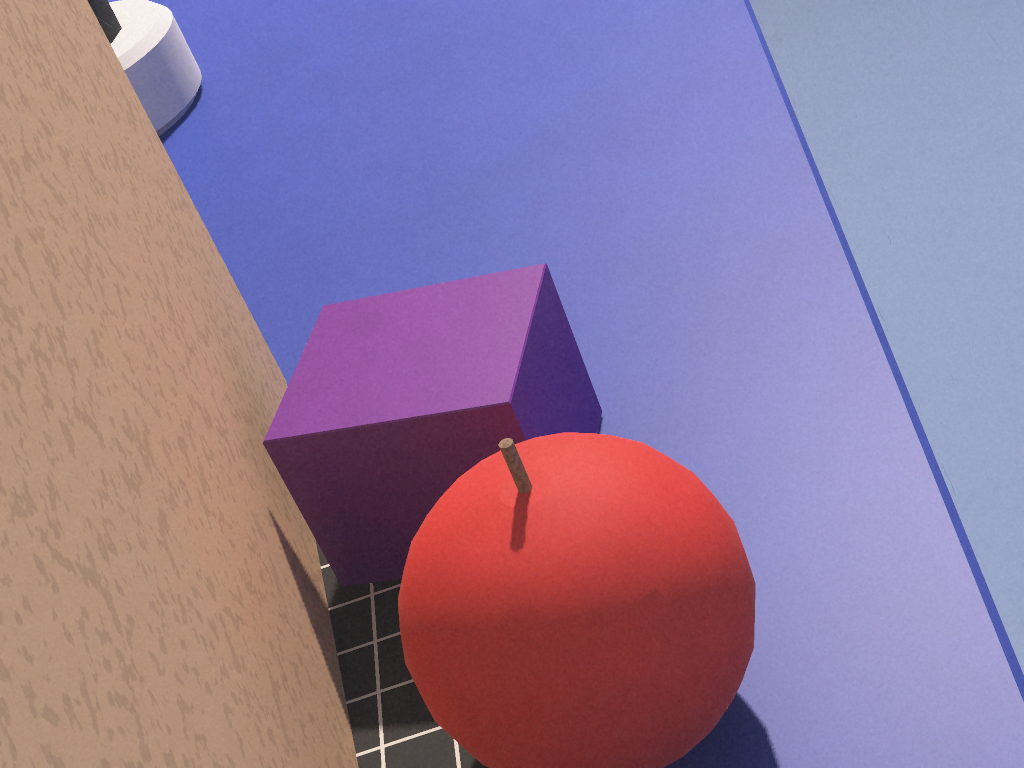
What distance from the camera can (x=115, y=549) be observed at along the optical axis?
0.199 m

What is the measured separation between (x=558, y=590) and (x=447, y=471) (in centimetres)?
7.9

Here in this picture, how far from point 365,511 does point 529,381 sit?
0.153 feet

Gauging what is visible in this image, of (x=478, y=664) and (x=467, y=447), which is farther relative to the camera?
(x=467, y=447)

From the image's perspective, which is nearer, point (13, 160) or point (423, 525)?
point (13, 160)

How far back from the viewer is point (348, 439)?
12.35 inches

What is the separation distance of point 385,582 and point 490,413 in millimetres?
58

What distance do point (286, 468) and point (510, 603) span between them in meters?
0.095

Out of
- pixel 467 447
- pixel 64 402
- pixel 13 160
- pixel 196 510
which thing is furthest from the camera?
pixel 467 447

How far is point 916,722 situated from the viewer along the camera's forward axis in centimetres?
26.4

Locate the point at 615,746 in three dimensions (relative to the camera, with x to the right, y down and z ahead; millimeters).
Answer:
(17, 59, 246)

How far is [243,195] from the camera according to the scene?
0.529m

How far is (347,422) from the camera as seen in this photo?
31.3cm

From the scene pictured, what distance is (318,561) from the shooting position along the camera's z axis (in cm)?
35.1

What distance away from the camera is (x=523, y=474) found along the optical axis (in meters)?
0.251

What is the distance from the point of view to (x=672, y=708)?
0.805ft

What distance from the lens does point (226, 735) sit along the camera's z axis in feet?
0.703

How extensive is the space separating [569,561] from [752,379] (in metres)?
0.125

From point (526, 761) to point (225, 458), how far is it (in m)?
0.087

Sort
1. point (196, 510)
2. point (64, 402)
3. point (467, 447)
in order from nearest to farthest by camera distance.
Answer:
point (64, 402), point (196, 510), point (467, 447)

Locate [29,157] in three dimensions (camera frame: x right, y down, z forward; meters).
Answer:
(-0.076, -0.036, 0.240)

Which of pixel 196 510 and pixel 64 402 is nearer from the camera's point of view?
pixel 64 402

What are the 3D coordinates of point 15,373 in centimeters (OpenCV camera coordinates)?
(-6.2, -0.1, 18.8)
